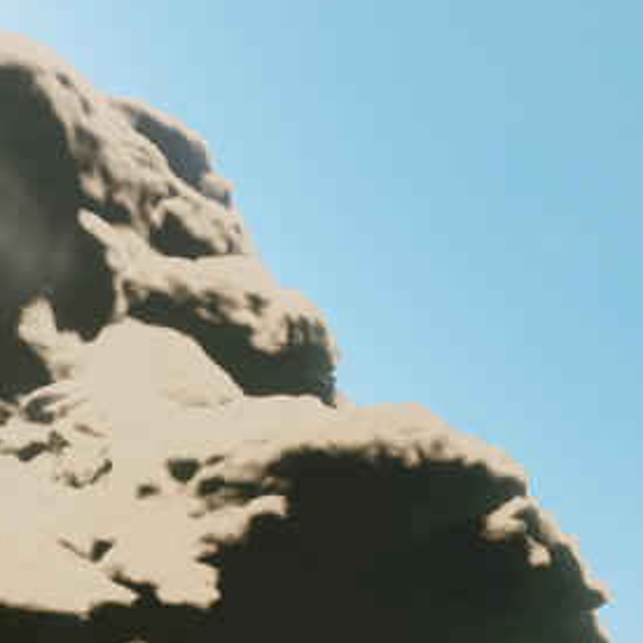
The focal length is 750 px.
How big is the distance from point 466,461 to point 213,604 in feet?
53.2

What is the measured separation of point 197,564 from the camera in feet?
129

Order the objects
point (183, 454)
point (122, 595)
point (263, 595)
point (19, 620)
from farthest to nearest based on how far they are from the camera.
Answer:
1. point (183, 454)
2. point (263, 595)
3. point (122, 595)
4. point (19, 620)

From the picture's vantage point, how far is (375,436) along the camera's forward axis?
1727 inches

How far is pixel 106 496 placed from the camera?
4358 centimetres

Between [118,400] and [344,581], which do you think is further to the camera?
[118,400]

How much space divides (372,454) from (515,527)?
8.90 metres

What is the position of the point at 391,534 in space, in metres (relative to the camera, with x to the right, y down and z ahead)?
(3.81, 12.05, 43.02)

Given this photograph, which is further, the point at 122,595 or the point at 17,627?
the point at 122,595

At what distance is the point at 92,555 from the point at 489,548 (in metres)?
21.7

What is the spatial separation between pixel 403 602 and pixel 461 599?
315cm

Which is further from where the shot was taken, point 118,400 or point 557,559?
point 118,400

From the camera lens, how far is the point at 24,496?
1816 inches

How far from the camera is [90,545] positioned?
130ft

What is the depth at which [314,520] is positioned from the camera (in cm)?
4137

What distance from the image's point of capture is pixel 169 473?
4638 centimetres

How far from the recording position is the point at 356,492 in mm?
42450

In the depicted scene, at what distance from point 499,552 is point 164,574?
1837cm

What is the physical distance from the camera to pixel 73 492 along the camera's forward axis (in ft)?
158

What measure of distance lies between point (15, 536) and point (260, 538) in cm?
1262

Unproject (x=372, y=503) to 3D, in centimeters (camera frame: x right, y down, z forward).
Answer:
(275, 1030, 4283)

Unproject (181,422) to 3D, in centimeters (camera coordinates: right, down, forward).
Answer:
(-1152, 806, 5990)

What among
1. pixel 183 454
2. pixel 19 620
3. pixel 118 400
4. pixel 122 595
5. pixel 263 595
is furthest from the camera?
pixel 118 400
